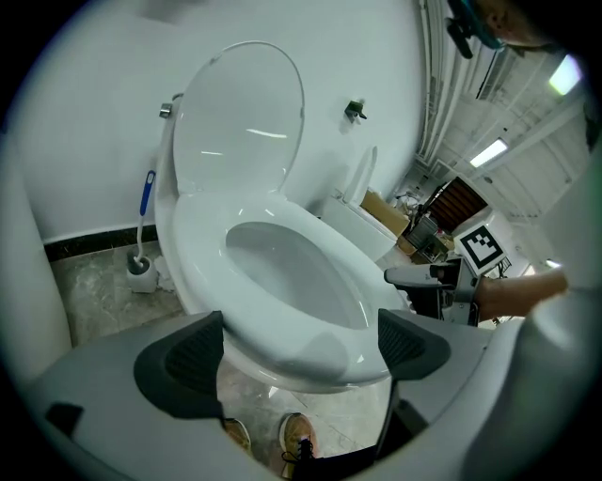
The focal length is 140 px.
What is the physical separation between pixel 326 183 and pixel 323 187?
0.053 metres

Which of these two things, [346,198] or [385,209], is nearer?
[346,198]

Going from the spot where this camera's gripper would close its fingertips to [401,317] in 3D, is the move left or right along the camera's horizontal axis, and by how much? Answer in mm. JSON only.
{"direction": "right", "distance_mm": 51}

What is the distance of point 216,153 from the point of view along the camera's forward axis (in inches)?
10.48

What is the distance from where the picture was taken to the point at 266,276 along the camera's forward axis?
1.452ft

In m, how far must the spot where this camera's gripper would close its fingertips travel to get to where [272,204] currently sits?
0.329

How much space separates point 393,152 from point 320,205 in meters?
1.813

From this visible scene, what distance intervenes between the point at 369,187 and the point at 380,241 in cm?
105.1

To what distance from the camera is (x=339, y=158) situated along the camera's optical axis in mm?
1147

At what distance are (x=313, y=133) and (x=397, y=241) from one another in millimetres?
4023

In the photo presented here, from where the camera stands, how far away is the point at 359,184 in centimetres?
107.7

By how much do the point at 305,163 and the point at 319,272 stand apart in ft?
2.839

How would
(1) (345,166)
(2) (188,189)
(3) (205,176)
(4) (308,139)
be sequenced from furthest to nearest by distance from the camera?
(1) (345,166) > (4) (308,139) > (3) (205,176) > (2) (188,189)

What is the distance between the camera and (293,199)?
3.712 ft

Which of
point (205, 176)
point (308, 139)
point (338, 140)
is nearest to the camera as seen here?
point (205, 176)

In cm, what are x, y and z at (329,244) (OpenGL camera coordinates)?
(6.7, -0.7, -35.2)

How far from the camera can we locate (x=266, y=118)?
30.2 centimetres

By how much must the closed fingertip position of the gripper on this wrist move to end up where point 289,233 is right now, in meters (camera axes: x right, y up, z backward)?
(-0.045, 0.076, -0.264)

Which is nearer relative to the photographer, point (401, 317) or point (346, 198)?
point (401, 317)

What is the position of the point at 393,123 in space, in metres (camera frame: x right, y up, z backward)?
(1.149, 1.513, -1.299)

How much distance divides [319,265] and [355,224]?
2.750ft

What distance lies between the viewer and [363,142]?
47.37 inches

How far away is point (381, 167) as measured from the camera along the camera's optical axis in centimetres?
197.7

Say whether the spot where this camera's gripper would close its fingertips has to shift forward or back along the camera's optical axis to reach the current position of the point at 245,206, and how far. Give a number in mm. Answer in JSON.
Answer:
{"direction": "forward", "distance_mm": 210}

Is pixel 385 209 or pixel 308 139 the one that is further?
pixel 385 209

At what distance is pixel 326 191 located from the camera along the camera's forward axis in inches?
55.17

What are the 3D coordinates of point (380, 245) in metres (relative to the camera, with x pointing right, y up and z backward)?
(0.614, -0.029, -1.045)
